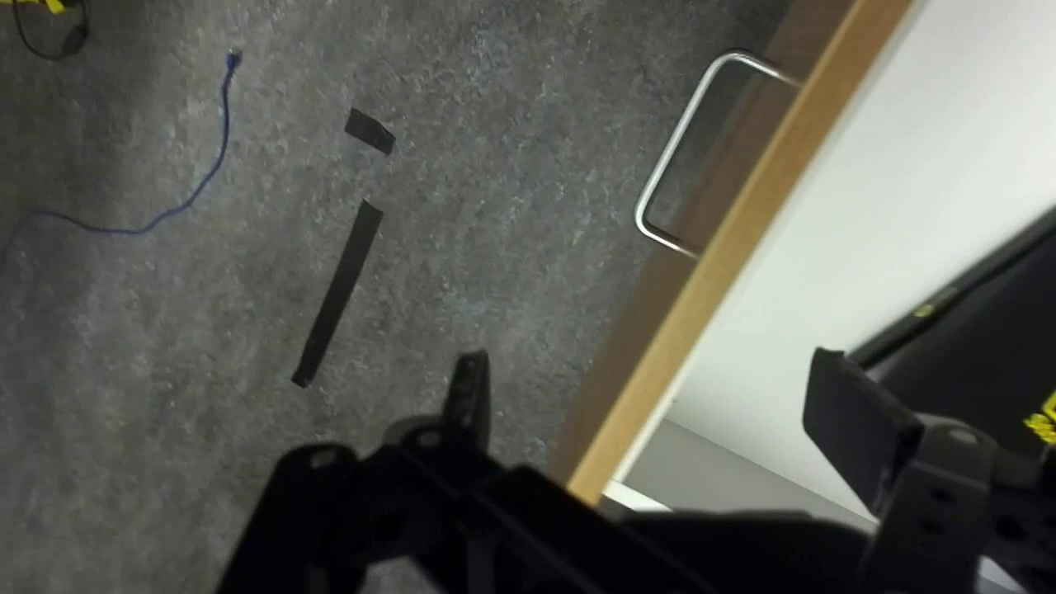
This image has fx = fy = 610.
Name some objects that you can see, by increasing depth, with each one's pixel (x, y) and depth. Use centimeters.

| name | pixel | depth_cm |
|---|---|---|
| wooden drawer | [773, 132] | 25.0 |
| wooden drawer | [919, 143] | 33.8 |
| black case | [980, 351] | 34.3 |
| black tape strip | [359, 125] | 114.0 |
| black cable | [74, 40] | 119.8 |
| black tape strip | [368, 219] | 120.7 |

